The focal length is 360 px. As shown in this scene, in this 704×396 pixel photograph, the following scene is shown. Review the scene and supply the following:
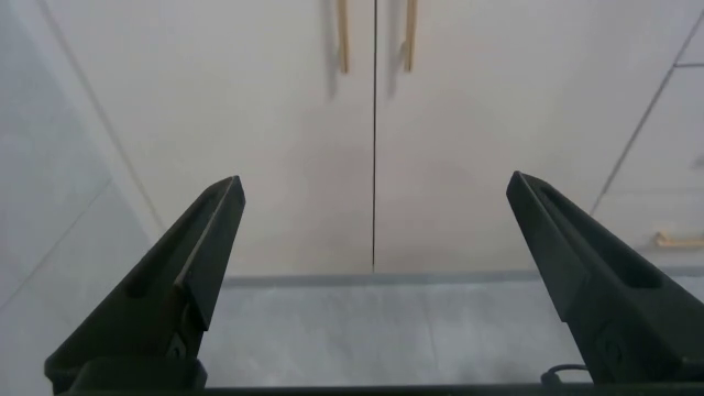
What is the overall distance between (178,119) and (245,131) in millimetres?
95

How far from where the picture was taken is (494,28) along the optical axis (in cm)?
43.9

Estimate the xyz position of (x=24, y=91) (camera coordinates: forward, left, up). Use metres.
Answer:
(0.425, 0.389, 0.131)

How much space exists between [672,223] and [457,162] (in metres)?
0.487

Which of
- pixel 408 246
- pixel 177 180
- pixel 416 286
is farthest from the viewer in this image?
pixel 416 286

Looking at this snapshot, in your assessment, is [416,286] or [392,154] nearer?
[392,154]

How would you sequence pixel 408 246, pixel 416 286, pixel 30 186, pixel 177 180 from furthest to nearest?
pixel 416 286 → pixel 408 246 → pixel 177 180 → pixel 30 186

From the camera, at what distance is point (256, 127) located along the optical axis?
1.726 ft

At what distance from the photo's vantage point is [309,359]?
29.65 inches

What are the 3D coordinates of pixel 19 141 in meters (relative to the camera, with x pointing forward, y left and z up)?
(0.415, 0.386, 0.070)

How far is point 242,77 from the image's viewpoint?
474 millimetres

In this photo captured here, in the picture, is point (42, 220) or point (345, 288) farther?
point (345, 288)

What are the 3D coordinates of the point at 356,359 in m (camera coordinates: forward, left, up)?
(0.753, -0.015, -0.332)

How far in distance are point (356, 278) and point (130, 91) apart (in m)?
0.613

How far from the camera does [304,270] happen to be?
2.499 ft

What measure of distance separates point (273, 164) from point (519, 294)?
2.198 feet

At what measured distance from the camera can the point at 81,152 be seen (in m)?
0.512

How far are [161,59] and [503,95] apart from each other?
460 mm

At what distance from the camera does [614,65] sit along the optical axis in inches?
18.72

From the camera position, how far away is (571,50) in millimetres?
459

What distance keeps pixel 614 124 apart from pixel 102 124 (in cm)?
75.8

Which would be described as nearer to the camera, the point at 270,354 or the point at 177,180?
the point at 177,180

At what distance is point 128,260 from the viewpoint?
2.012 ft
